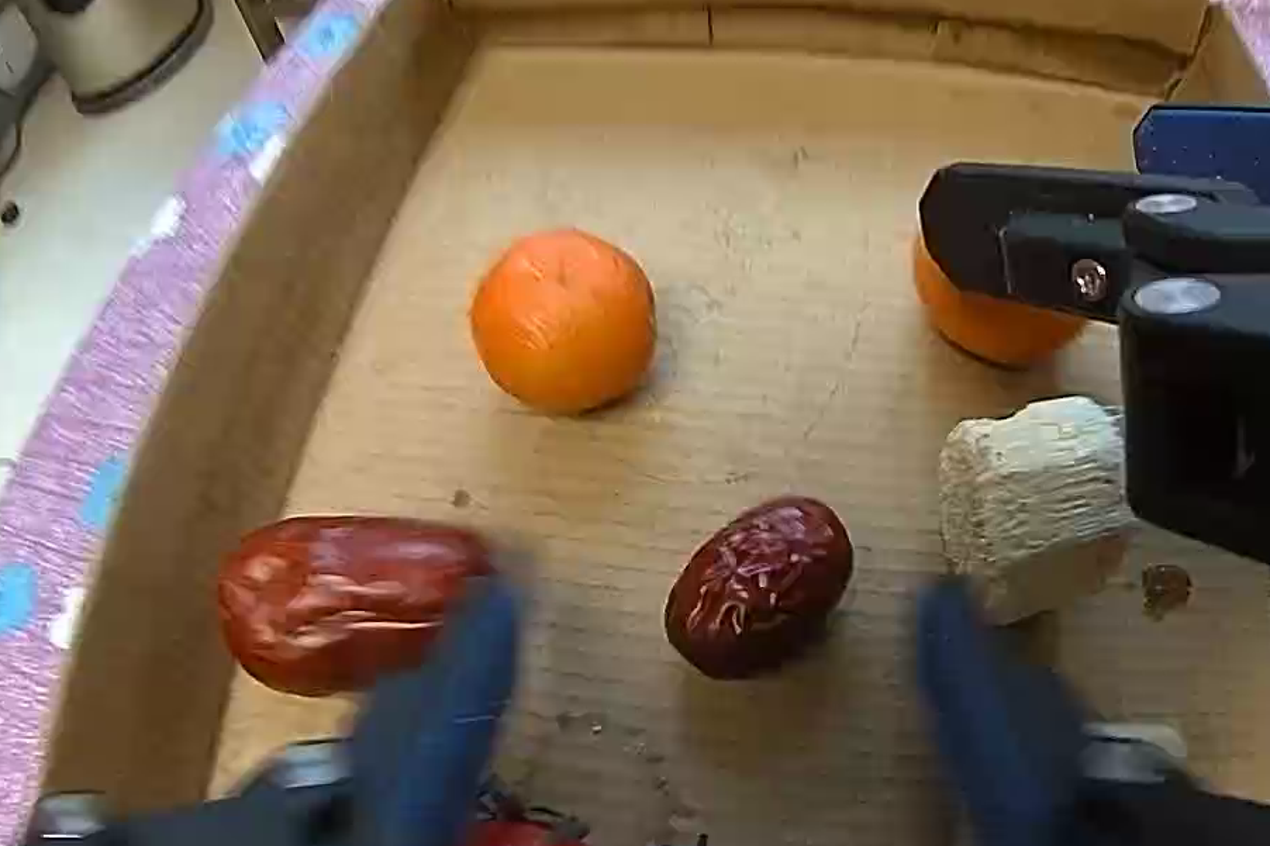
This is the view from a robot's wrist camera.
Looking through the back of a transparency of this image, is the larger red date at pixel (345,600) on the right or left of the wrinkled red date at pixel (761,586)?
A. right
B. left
A

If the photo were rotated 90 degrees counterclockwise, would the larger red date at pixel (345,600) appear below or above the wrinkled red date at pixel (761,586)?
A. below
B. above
A

